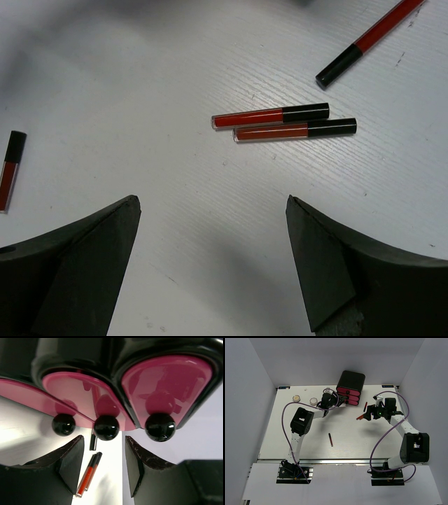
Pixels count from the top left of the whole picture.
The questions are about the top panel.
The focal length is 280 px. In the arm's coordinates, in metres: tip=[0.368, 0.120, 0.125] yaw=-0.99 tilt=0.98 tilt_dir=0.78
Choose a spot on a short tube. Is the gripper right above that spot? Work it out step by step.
Short tube: at (10, 171)
Spot straight below the gripper: (250, 196)
Gap right in the image ≈ -0.296 m
Gap up in the image ≈ 0.025 m
Image right, in the arm's axes = (cos(yaw), sin(yaw)) = (cos(-0.99), sin(-0.99)) = (0.549, -0.836)
Image up, in the arm's axes = (-sin(yaw), cos(yaw)) = (0.836, 0.549)
Move = gap right × image right + gap up × image up = -0.296 × (0.549, -0.836) + 0.025 × (0.836, 0.549) = (-0.142, 0.261) m
Goal = tip + move = (0.368, 0.120) + (-0.142, 0.261) = (0.226, 0.381) m
Length of the move = √((-0.142)² + 0.261²) = 0.297 m
Lined up (within 0.02 m)? 0.297 ≥ 0.02, so no
